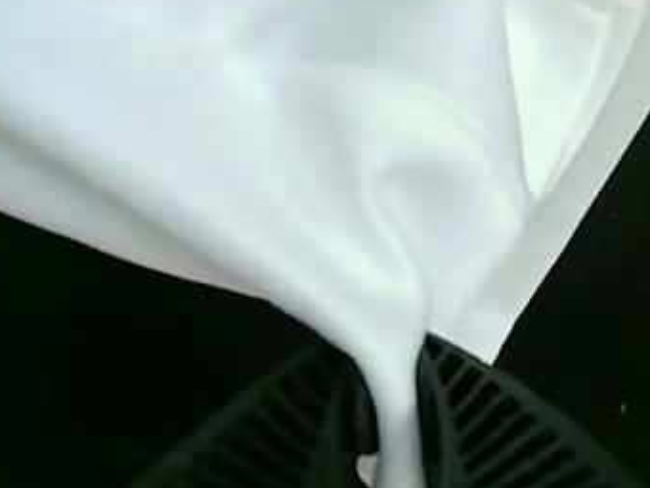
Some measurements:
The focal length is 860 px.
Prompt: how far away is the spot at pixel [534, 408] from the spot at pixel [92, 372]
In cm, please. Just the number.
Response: 12.7

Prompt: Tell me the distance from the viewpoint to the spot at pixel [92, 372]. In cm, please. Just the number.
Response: 20.7

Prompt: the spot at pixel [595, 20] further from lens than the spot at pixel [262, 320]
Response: nope

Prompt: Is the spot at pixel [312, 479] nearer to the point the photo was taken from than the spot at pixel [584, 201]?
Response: yep

